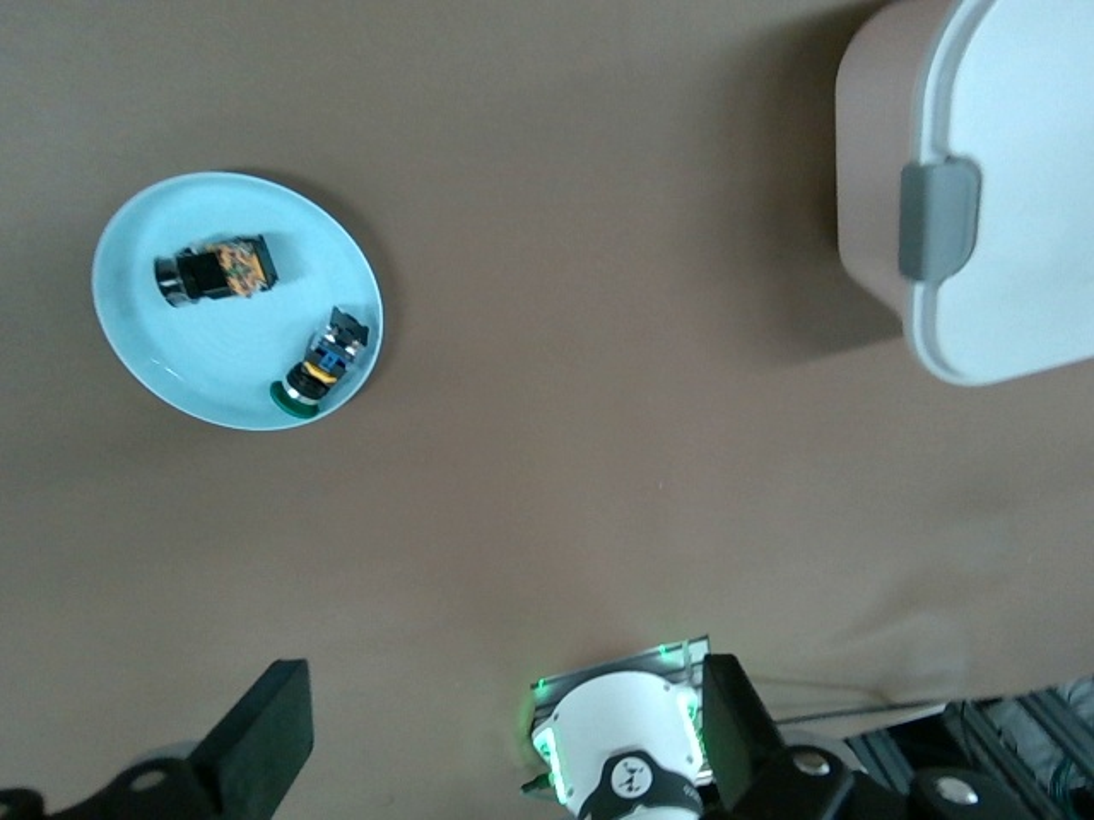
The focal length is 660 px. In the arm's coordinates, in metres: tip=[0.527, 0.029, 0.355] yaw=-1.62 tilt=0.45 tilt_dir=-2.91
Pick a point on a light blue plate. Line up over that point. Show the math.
Light blue plate: at (211, 354)
Spot straight below the gripper: (468, 258)
Gap right in the picture ≈ -0.191 m
Gap up in the picture ≈ -0.057 m
Picture right, in the arm's axes = (cos(yaw), sin(yaw)) = (cos(-1.62), sin(-1.62)) = (-0.049, -0.999)
Picture up, in the arm's axes = (-sin(yaw), cos(yaw)) = (0.999, -0.049)
Move = gap right × picture right + gap up × picture up = -0.191 × (-0.049, -0.999) + (-0.057) × (0.999, -0.049) = (-0.048, 0.194) m
Goal = tip + move = (0.527, 0.029) + (-0.048, 0.194) = (0.479, 0.223) m
Distance to move = √((-0.048)² + 0.194²) = 0.200 m
Already lined up (within 0.02 m)? 0.200 ≥ 0.02, so no
